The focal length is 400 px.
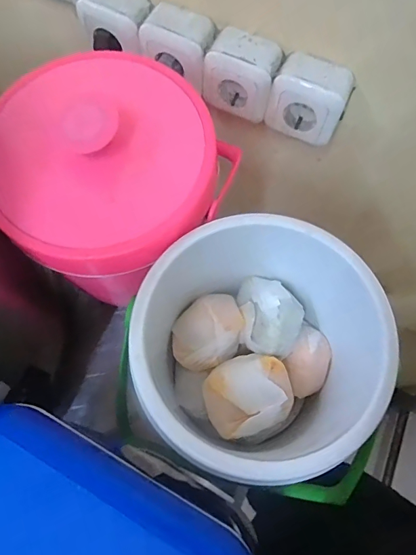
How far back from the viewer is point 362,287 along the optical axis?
1.114 feet

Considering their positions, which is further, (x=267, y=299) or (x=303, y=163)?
(x=303, y=163)

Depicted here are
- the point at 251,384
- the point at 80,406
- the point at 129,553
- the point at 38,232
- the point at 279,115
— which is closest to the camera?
the point at 129,553

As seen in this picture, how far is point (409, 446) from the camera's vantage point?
4.554 ft

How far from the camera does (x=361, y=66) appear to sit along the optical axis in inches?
16.81

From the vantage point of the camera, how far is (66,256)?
1.131ft

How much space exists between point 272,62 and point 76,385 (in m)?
0.46

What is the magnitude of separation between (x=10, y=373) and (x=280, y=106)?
0.40 metres

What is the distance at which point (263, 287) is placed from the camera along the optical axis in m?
0.43

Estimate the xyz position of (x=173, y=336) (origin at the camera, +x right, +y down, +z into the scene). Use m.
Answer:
(-0.038, 0.066, 0.444)

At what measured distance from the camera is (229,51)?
434mm

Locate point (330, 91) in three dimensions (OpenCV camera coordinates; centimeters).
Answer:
(12.7, -19.2, 41.7)

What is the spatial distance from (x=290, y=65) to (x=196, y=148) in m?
0.17

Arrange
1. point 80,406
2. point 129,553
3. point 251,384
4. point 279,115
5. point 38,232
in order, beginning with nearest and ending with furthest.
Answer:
point 129,553 → point 38,232 → point 251,384 → point 279,115 → point 80,406

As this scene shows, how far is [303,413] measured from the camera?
473mm

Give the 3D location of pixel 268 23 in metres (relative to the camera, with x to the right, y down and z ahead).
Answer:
(0.065, -0.273, 0.432)

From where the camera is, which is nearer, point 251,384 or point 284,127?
point 251,384

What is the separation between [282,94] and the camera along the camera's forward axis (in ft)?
1.44

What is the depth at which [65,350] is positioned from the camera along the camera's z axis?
0.52 metres

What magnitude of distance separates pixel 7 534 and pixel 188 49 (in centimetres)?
46.6

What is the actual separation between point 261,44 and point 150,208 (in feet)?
0.79

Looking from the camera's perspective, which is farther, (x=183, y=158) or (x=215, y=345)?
(x=215, y=345)

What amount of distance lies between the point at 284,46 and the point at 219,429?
0.42 metres
